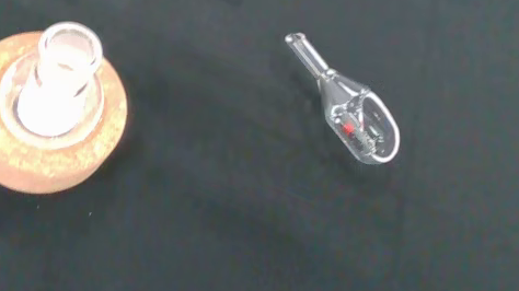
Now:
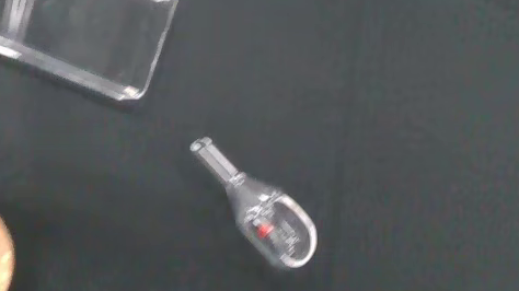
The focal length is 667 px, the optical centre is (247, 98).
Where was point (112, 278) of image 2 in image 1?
[209, 147]
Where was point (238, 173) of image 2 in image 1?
[329, 69]
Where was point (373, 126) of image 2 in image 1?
[456, 46]
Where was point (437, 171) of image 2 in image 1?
[514, 97]
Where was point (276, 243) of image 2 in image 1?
[360, 140]
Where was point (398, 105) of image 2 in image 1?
[479, 30]
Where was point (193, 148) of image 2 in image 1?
[287, 39]
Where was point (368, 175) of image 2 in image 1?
[449, 91]
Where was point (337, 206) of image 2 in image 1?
[418, 115]
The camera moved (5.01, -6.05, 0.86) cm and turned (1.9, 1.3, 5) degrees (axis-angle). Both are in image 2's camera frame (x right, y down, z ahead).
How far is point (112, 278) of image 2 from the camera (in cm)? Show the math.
In image 1: (209, 147)
Lens distortion: small
Without the rotation = (209, 147) rotated by (-1.9, -1.3, -5) degrees = (199, 173)
Shift in y = 173 − 278 = -105 px
Pixels from centre = 173 − 98 = 75 px
Depth = (focal length × move down − pixels from centre × move ahead) ÷ shift = (667 × (-6.05) − 75 × 0.86) ÷ (-105) = (-4035.35 − 64.5) ÷ (-105) = -4099.85 ÷ (-105) = 39.0 cm
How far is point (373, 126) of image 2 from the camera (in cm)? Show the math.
In image 1: (456, 46)
Lens distortion: small
Without the rotation = (456, 46) rotated by (-1.9, -1.3, -5) degrees = (435, 51)
Shift in y = 51 − 126 = -75 px
Pixels from centre = 51 − 98 = -47 px
Depth = (focal length × move down − pixels from centre × move ahead) ÷ shift = (667 × (-6.05) − (-47) × 0.86) ÷ (-75) = (-4035.35 − (-40.42)) ÷ (-75) = -3994.93 ÷ (-75) = 53.3 cm
